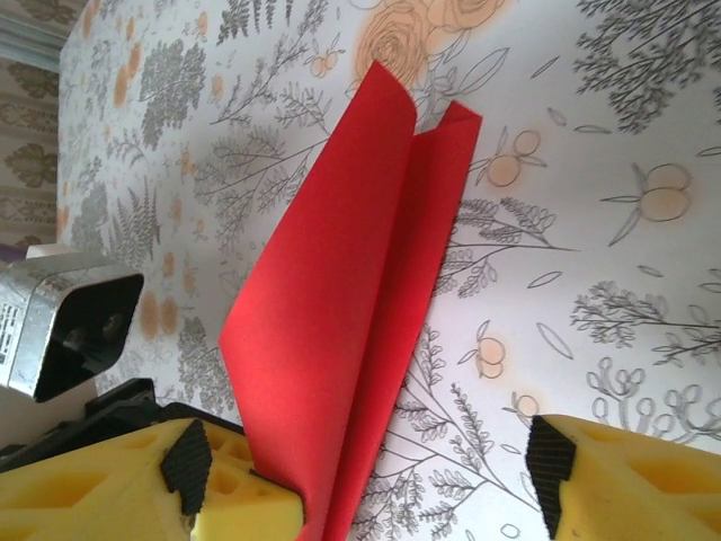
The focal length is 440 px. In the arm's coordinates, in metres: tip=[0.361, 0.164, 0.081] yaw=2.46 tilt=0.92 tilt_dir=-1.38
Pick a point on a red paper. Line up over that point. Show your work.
Red paper: at (319, 337)
Spot straight below the gripper: (517, 393)
Offset right in the image ≈ -0.045 m
Offset up in the image ≈ 0.019 m
Image right, in the arm's axes = (cos(yaw), sin(yaw)) = (cos(2.46), sin(2.46)) = (-0.777, 0.630)
Image up, in the arm's axes = (-sin(yaw), cos(yaw)) = (-0.630, -0.777)
Move = offset right × image right + offset up × image up = -0.045 × (-0.777, 0.630) + 0.019 × (-0.630, -0.777) = (0.023, -0.043) m
Goal = tip + move = (0.361, 0.164) + (0.023, -0.043) = (0.384, 0.121) m
Distance to move = √(0.023² + (-0.043)²) = 0.049 m
Lined up already (within 0.02 m)? 0.049 ≥ 0.02, so no
